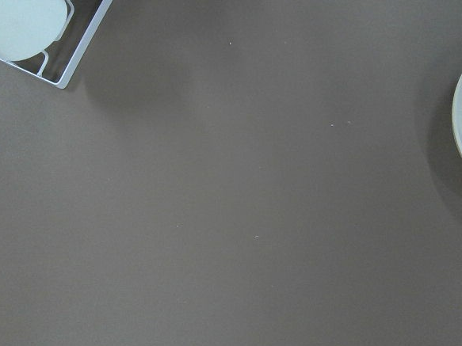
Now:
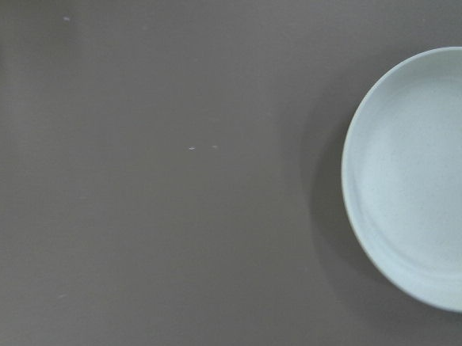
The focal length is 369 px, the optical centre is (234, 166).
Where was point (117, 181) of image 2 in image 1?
[284, 153]
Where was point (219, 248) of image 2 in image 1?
[363, 194]
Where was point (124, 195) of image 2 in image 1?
[291, 162]
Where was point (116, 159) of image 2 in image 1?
[281, 138]
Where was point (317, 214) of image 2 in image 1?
[433, 164]
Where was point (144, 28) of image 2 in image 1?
[289, 45]
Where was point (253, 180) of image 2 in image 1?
[381, 143]
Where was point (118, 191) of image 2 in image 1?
[286, 160]
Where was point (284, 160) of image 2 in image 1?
[402, 126]
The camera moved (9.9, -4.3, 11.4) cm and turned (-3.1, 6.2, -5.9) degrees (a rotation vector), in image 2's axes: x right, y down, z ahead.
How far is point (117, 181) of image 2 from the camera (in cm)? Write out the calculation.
Match in image 1: (284, 153)
Lens distortion: small
With the camera's turn undone = (284, 153) rotated by (3.1, -6.2, 5.9) degrees = (246, 136)
Disparity in x = 246 - 117 = 129 px
Pixels from centre = 246 - 234 = 12 px
Depth = (focal length * move right - pixels from centre * move ahead) / disparity = (369 * 9.9 - 12 * 11.4) / 129 = (3653.1 - 136.8) / 129 = 3516.3 / 129 = 27.3 cm
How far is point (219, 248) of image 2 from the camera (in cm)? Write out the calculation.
Match in image 1: (363, 194)
Lens distortion: small
With the camera's turn undone = (363, 194) rotated by (3.1, -6.2, 5.9) degrees = (317, 184)
Disparity in x = 317 - 219 = 98 px
Pixels from centre = 317 - 234 = 83 px
Depth = (focal length * move right - pixels from centre * move ahead) / disparity = (369 * 9.9 - 83 * 11.4) / 98 = (3653.1 - 946.2) / 98 = 2706.9 / 98 = 27.6 cm
